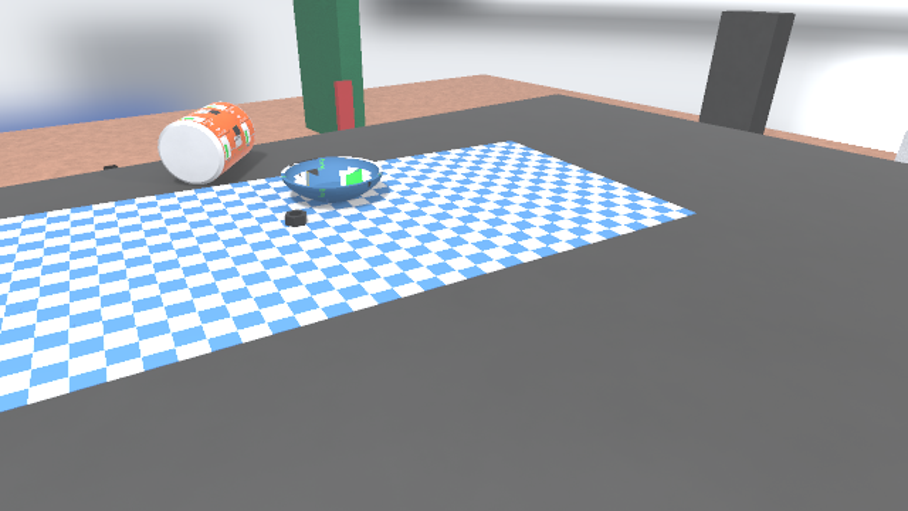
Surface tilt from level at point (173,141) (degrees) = 90
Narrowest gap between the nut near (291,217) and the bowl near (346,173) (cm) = 2.3
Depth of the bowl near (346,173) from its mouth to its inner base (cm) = 2.2
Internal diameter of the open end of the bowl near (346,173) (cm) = 10.1
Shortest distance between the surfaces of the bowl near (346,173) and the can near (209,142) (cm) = 7.4
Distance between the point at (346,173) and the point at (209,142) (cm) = 15.2
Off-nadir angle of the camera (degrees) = 63
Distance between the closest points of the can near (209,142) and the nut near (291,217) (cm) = 13.9
